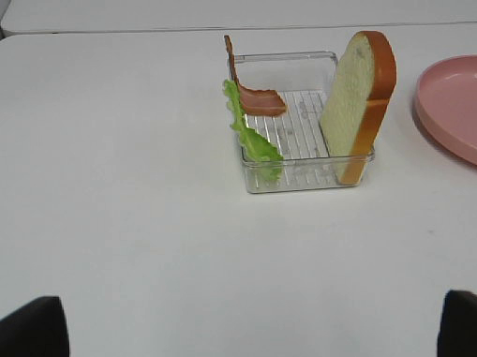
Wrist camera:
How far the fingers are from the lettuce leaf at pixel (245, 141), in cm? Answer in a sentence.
Distance is 36.5 cm.
